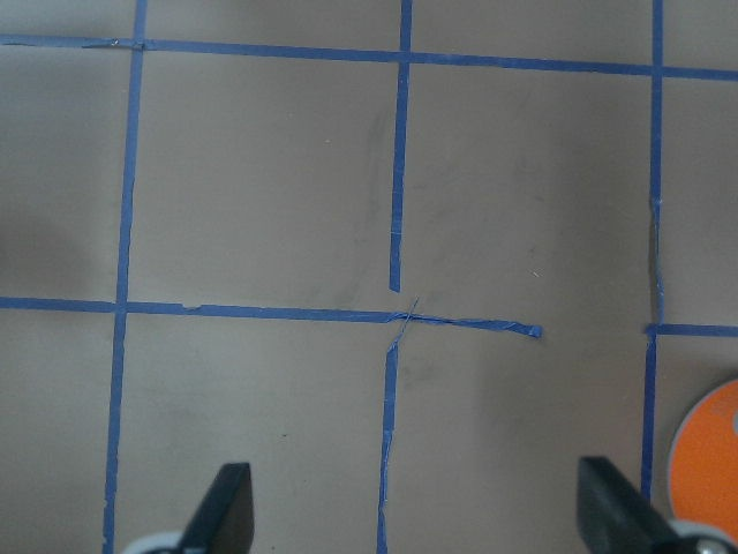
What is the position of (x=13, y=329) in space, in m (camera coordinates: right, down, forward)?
(-0.321, 0.045, 0.479)

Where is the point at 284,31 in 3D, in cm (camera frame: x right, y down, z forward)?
(-7.9, -22.6, 49.0)

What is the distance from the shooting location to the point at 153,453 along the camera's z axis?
1.574ft

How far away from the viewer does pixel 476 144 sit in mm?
492

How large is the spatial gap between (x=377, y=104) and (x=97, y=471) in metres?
0.417

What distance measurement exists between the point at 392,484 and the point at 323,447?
7.1cm

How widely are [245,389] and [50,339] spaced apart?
180 millimetres

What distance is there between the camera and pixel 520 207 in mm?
492

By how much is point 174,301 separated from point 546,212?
348 mm

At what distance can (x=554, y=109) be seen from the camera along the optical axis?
19.48 inches

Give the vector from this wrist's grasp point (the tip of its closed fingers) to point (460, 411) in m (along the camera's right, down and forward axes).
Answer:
(0.070, 0.063, 0.327)

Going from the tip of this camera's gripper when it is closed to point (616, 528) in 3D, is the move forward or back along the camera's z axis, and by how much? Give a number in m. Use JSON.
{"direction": "back", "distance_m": 0.038}

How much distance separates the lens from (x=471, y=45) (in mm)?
494

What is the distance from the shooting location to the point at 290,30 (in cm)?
49.0

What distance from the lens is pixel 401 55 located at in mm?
493

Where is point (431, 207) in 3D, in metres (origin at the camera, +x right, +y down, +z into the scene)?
(0.056, -0.066, 0.490)

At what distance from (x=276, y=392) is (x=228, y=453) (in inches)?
2.69

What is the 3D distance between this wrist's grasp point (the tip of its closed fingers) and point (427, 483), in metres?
0.351

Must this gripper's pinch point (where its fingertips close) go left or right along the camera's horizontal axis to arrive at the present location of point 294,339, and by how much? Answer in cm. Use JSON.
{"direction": "left", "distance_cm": 8.1}

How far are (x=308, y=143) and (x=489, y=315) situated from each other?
0.228 meters

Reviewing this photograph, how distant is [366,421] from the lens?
1.592ft

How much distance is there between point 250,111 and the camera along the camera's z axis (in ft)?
1.600
